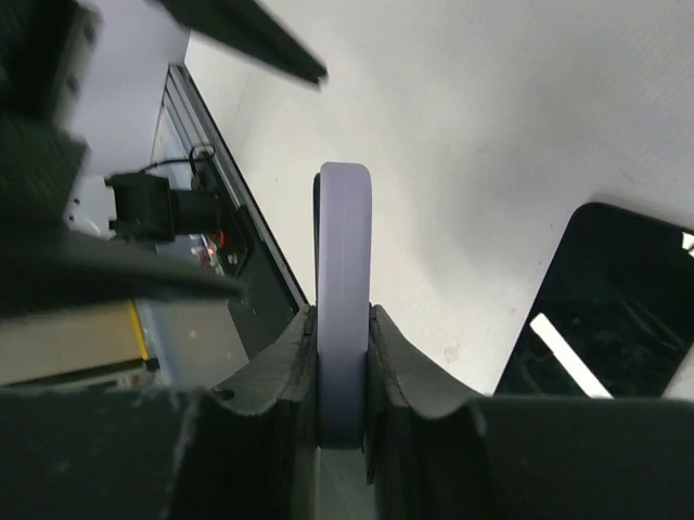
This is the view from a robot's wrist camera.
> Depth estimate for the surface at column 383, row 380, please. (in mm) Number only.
81
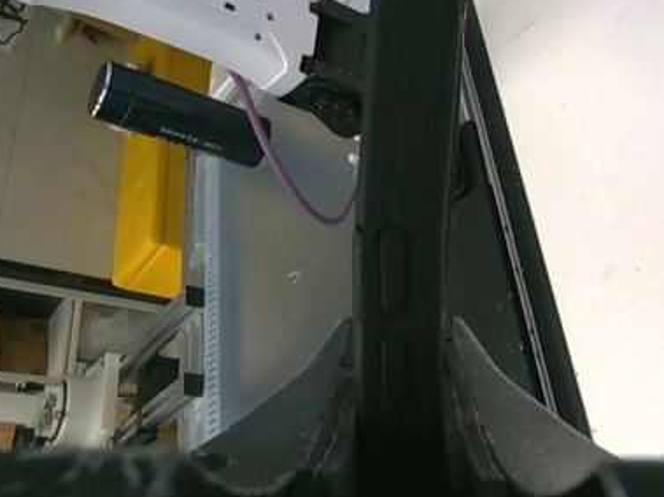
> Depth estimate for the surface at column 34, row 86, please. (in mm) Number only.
2851
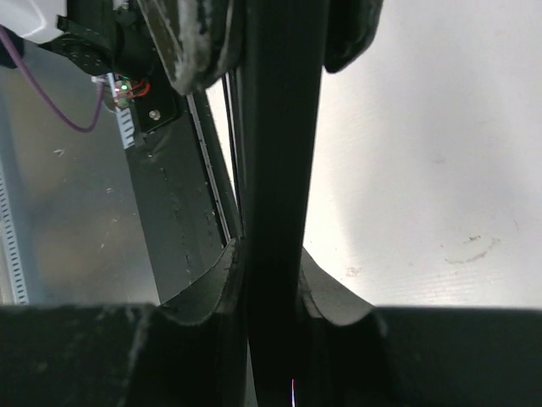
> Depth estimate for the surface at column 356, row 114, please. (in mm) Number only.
342
